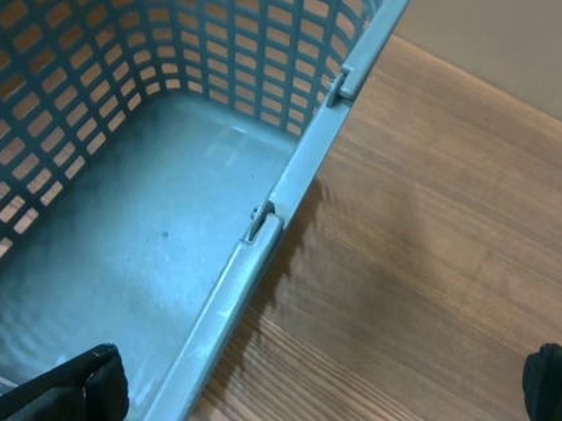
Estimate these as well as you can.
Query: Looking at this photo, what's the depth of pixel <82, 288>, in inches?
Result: 18.3in
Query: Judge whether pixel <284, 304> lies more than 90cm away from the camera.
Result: no
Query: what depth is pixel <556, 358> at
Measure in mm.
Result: 82mm
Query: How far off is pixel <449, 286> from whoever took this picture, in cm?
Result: 48.8cm
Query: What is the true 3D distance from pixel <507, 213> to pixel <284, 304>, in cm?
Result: 32.0cm
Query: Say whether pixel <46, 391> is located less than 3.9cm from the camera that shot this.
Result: no
